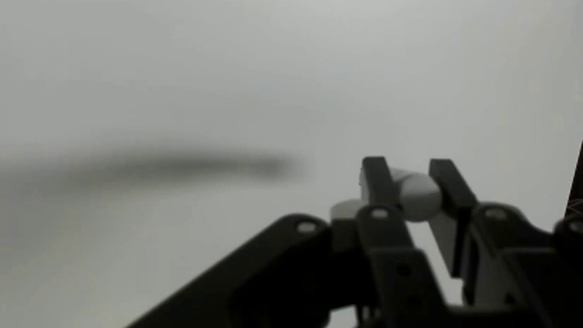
depth to the spot at pixel 359,59 (m): 0.338
the spot at pixel 233,281 or the spot at pixel 175,24 farther away: spot at pixel 175,24
the spot at pixel 242,155 depth (m): 0.297
the spot at pixel 119,4 to the spot at pixel 456,172 depth separation (m): 0.075
depth to the spot at pixel 447,150 (m): 0.441
